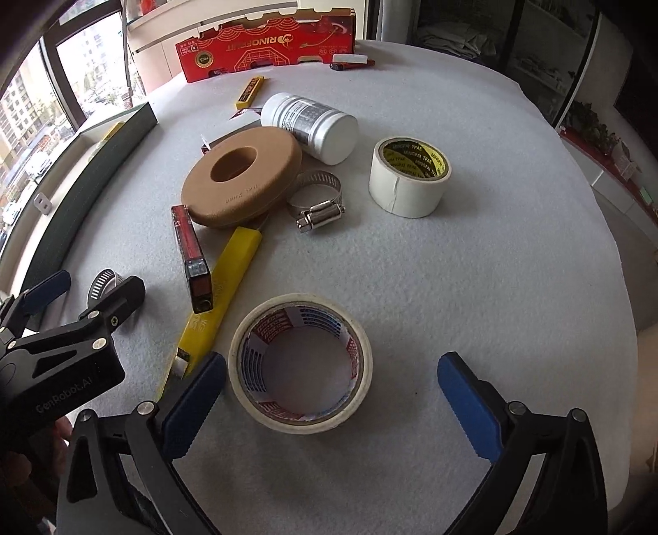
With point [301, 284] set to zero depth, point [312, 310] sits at -3.1 cm.
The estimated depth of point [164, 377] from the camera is 10.5 cm.
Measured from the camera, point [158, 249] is 13.8 cm away.
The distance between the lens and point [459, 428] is 9.6 cm.
